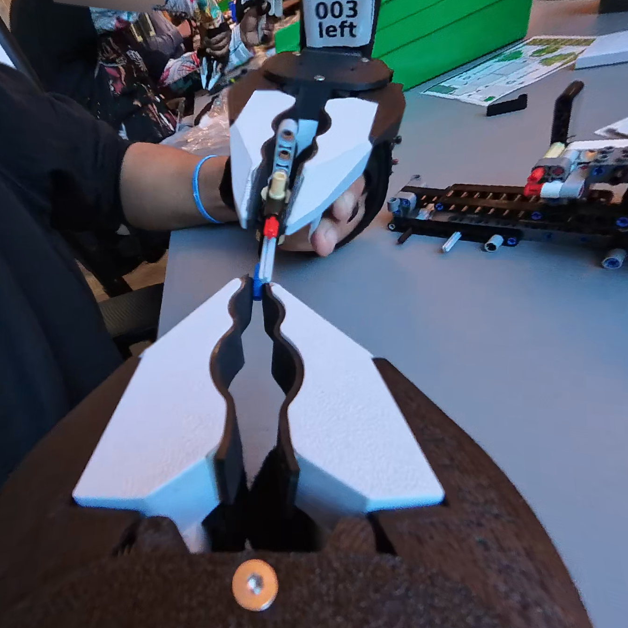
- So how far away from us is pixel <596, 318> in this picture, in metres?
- 0.198 metres
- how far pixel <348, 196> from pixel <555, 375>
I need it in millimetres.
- 128 millimetres
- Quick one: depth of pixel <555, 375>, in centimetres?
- 18.2 centimetres
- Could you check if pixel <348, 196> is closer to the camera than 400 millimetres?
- Yes
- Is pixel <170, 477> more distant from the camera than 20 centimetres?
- No
